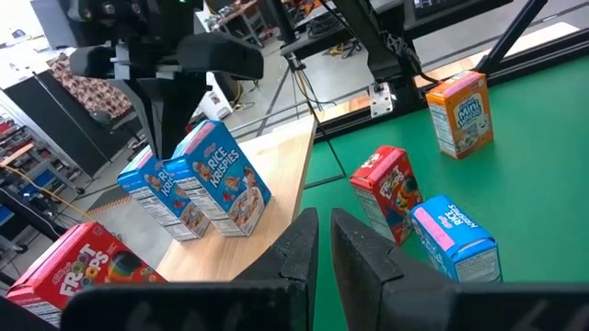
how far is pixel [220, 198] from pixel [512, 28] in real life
59.9 cm
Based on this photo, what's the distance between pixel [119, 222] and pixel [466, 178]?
341.6 cm
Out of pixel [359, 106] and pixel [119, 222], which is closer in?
pixel [359, 106]
